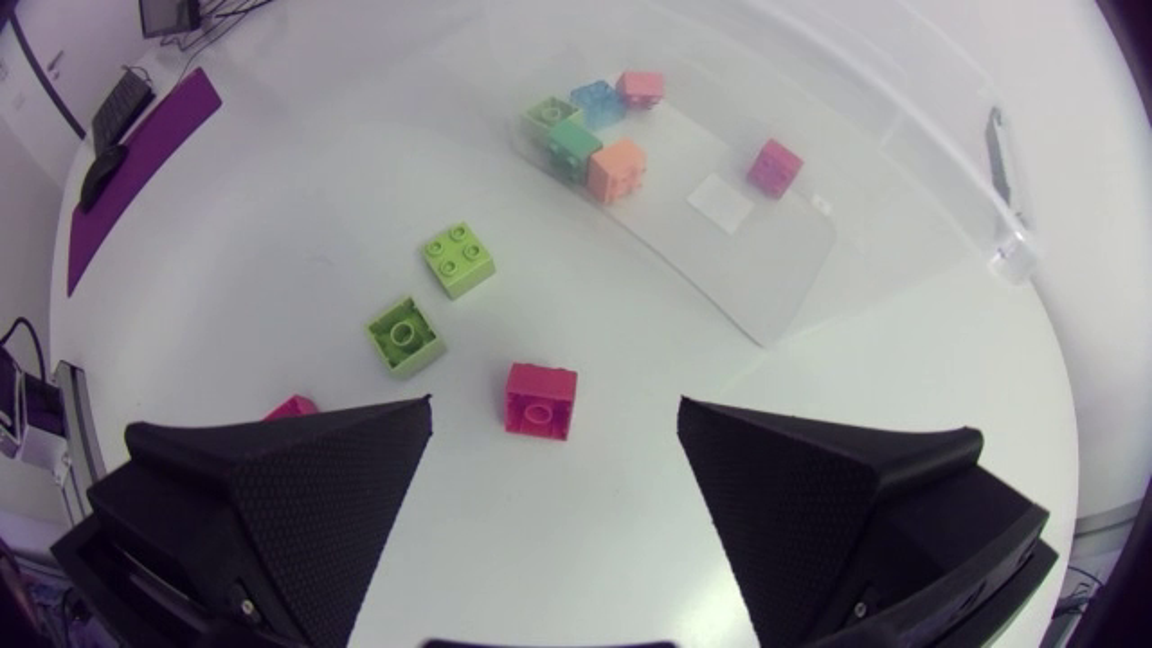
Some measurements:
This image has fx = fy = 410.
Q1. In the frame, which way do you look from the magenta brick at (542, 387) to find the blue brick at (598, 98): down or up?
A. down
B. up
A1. B

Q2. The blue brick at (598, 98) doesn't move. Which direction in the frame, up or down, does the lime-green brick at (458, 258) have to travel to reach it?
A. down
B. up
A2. B

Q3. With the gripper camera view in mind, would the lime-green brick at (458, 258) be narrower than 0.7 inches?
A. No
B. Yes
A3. A

